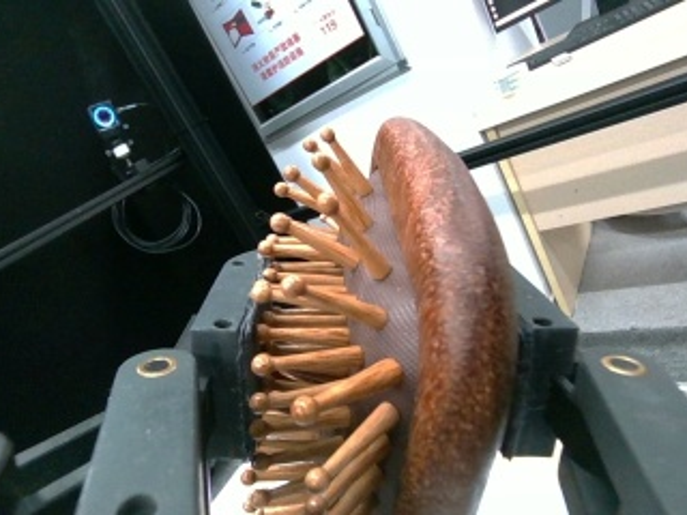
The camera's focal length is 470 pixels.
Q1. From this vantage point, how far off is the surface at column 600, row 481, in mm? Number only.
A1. 70

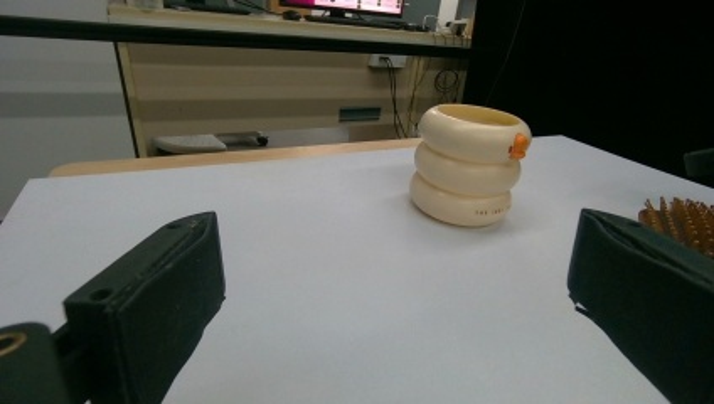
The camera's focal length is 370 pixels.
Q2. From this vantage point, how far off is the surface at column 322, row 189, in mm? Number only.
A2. 397

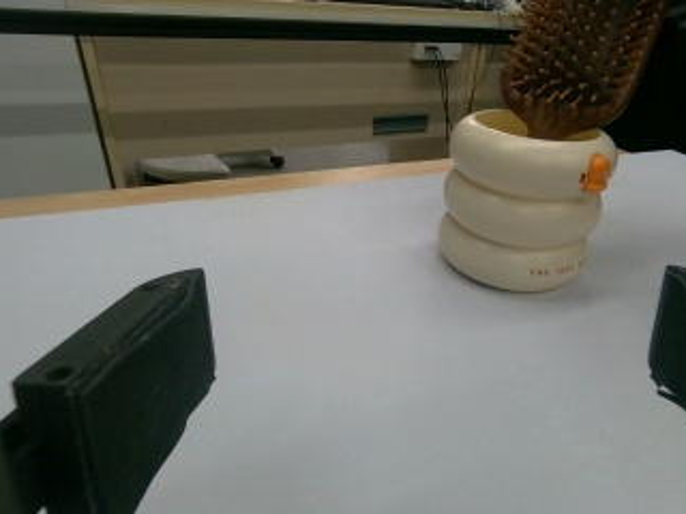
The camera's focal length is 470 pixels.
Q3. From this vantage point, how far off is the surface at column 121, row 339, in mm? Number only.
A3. 69

